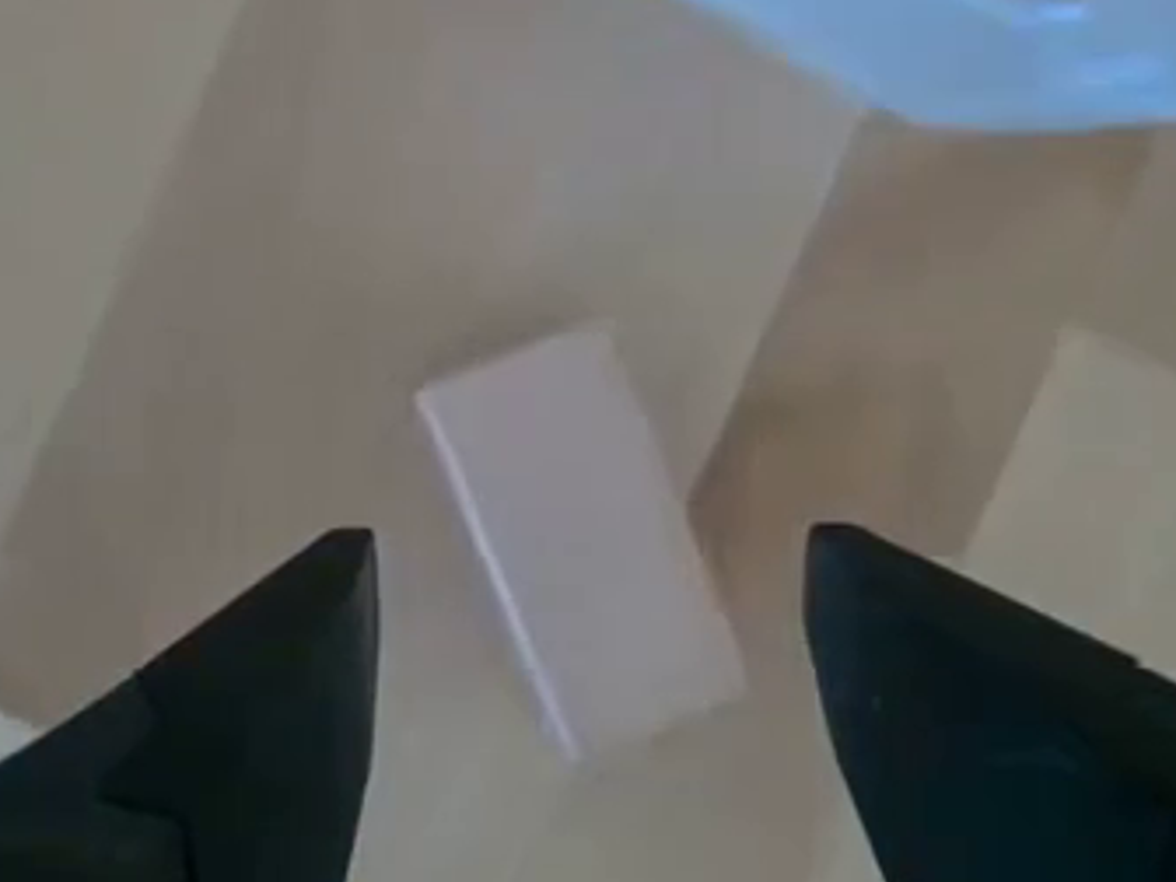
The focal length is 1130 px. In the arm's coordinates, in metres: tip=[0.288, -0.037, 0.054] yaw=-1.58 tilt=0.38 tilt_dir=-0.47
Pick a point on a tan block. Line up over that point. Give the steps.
Tan block: pixel (582, 586)
Spot straight below the gripper: (478, 514)
Gap right in the image ~ 0.016 m
Gap up in the image ~ -0.012 m
Image right, in the arm's axes = (cos(yaw), sin(yaw)) = (cos(-1.58), sin(-1.58)) = (-0.009, -1.000)
Image up, in the arm's axes = (-sin(yaw), cos(yaw)) = (1.000, -0.009)
Move = gap right * image right + gap up * image up = 0.016 * (-0.009, -1.000) + (-0.012) * (1.000, -0.009) = (-0.012, -0.016) m
Goal = tip + move = (0.288, -0.037) + (-0.012, -0.016) = (0.276, -0.053) m
Distance to move = sqrt((-0.012)**2 + (-0.016)**2) = 0.02000 m
Lined up already (within 0.02 m)? 0.02000 >= 0.02, so no
